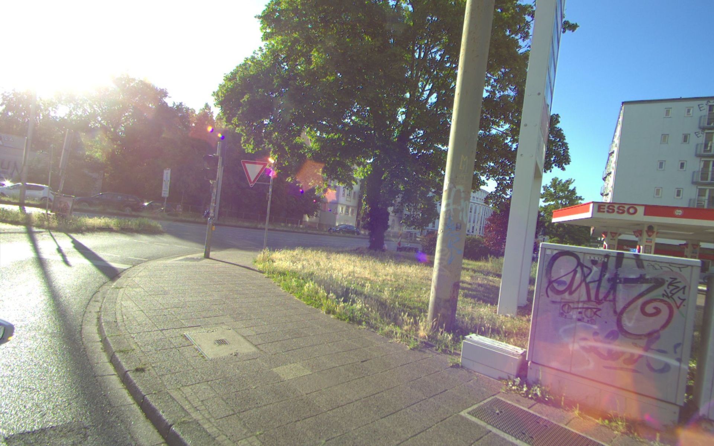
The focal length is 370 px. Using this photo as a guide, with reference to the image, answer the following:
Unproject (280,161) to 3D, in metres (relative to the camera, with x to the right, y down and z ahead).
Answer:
(-3.43, -3.02, 16.04)

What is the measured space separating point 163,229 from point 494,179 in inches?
692

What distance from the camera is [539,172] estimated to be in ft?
24.0

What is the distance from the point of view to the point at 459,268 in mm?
4849

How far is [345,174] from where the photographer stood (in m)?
15.1

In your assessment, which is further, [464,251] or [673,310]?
[464,251]

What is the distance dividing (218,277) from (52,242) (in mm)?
6233

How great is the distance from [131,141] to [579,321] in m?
58.2

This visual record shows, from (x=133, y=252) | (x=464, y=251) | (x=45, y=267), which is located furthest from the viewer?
(x=133, y=252)

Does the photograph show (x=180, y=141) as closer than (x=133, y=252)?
No

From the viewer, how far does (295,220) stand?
63.3 metres

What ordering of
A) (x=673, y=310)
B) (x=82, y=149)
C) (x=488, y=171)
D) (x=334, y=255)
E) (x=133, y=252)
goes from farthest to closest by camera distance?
1. (x=82, y=149)
2. (x=334, y=255)
3. (x=488, y=171)
4. (x=133, y=252)
5. (x=673, y=310)

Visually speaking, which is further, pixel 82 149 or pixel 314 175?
pixel 82 149

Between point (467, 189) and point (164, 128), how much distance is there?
56.0 metres

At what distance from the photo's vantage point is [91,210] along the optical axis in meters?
24.0

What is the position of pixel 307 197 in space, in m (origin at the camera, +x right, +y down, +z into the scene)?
(-7.68, -5.20, 55.44)

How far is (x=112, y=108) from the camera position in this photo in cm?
5480

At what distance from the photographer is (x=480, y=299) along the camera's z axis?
24.8 feet

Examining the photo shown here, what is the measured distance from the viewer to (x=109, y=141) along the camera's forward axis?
55494 millimetres

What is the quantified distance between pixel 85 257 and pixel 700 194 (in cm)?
5516

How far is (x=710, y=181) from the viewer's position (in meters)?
37.3

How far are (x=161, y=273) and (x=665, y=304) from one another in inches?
309

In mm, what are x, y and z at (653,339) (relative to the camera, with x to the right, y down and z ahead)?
(2415, 835, 3002)
